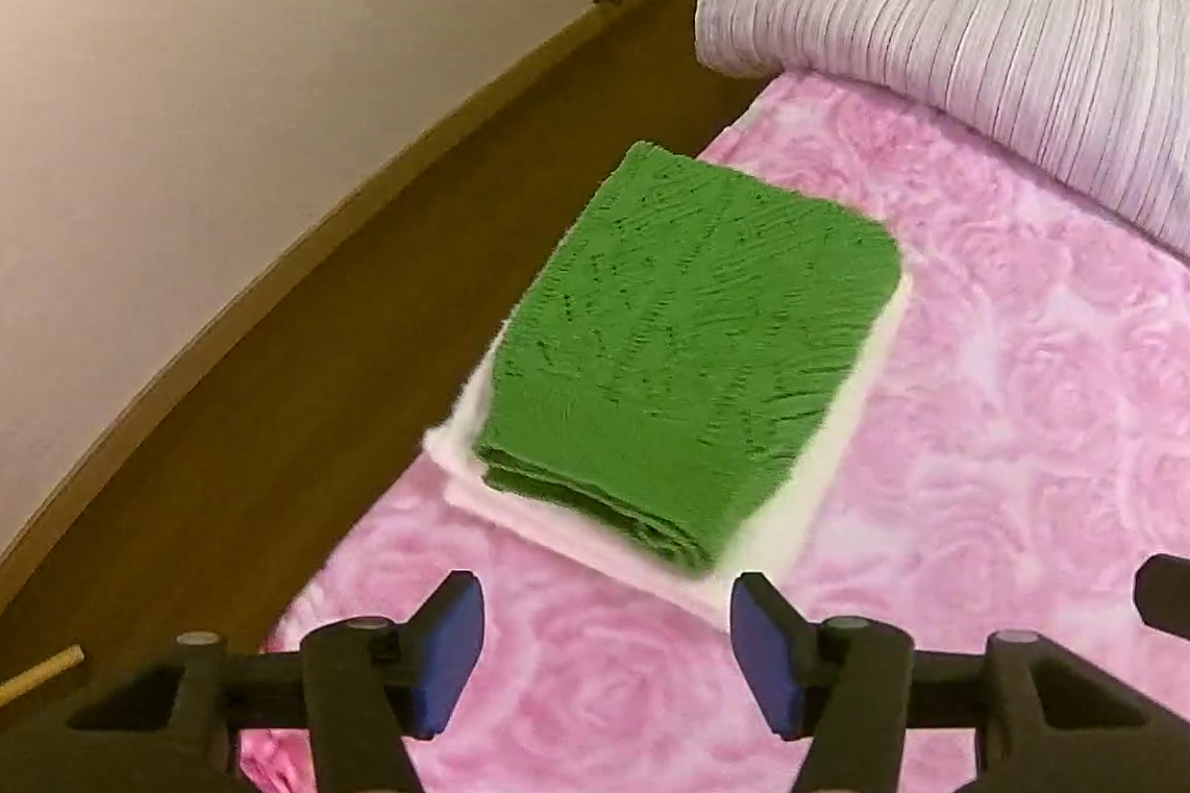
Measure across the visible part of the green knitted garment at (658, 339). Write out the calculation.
Real size ~ 19.7 cm
Edge pixels: (540, 274), (815, 427)
Size in the image = sqrt((815 - 540)**2 + (427 - 274)**2) = 315 px
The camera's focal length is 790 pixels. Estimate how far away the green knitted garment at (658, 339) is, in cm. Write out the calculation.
Distance from the camera = focal length * real size / size in the image = 790 * 19.7 / 315 = 49.4 cm
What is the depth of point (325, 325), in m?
1.256
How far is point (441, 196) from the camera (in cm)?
141.8
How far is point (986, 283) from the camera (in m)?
0.580
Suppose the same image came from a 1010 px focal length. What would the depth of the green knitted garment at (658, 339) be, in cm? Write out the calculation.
Distance from the camera = focal length * real size / size in the image = 1010 * 19.7 / 315 = 63.2 cm
